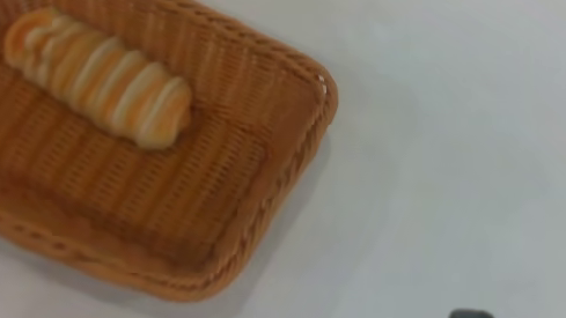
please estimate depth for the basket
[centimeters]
51.9 centimeters.
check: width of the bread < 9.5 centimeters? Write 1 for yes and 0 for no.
1
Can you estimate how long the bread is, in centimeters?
14.5 centimeters.
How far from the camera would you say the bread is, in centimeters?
50.9 centimeters.
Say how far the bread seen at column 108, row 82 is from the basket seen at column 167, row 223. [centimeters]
11.0 centimeters.
